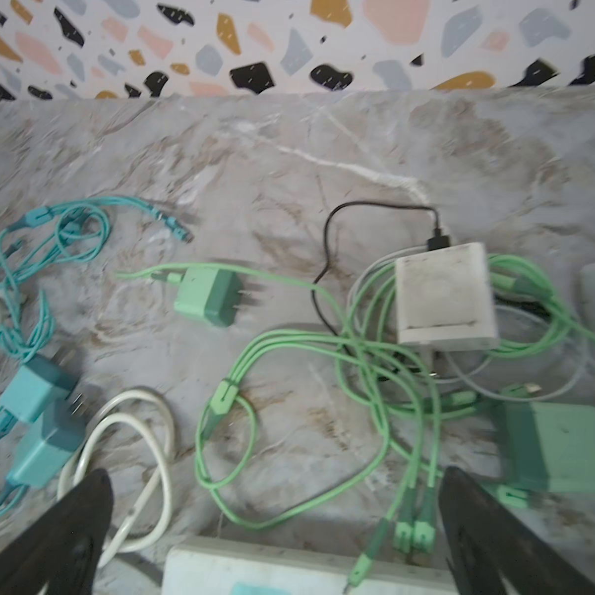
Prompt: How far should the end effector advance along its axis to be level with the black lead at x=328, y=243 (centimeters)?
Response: 21.7 cm.

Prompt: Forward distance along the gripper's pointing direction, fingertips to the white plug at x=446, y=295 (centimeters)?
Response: Approximately 12.1 cm.

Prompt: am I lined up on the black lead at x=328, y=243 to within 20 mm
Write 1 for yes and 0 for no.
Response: 0

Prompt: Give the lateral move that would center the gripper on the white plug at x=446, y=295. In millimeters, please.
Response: About 103 mm right, I think.

